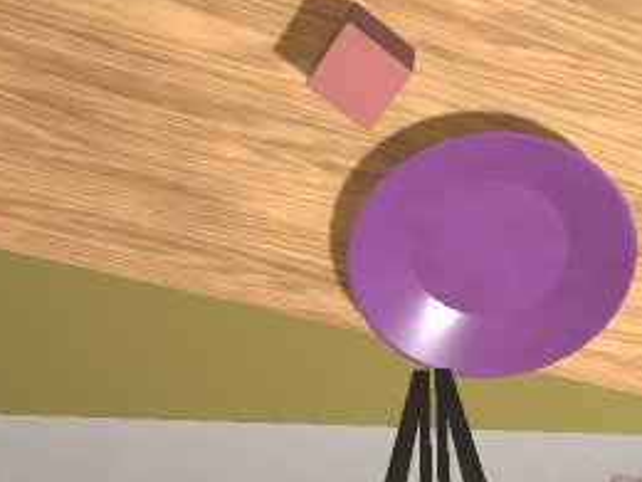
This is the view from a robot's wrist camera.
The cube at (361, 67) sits 0.365 metres from the camera.
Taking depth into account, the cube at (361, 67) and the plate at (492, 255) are 0.153 metres apart.
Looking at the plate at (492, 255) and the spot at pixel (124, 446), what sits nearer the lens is the plate at (492, 255).
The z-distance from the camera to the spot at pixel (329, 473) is 1.937 metres.
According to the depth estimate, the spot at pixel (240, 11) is 0.400 metres from the camera.
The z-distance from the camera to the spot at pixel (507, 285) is 0.459 metres.
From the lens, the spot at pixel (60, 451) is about 1.999 metres away.
